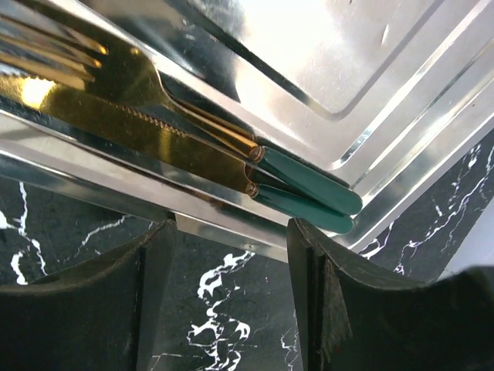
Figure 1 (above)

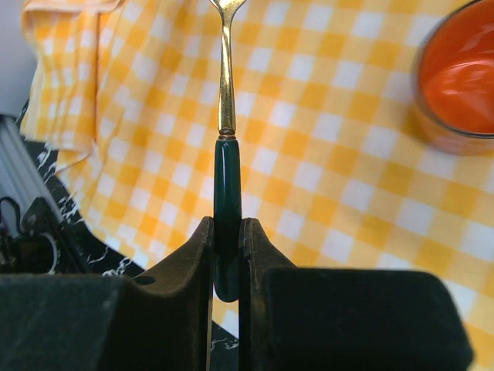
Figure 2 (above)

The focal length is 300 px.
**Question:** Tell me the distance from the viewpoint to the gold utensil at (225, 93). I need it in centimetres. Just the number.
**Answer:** 13.5

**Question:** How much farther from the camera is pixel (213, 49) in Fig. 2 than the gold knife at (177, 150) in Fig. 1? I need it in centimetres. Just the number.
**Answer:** 22.6

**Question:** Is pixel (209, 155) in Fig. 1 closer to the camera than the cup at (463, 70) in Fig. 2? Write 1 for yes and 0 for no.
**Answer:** 1

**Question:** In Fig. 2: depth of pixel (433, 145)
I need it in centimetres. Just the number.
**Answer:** 25.6

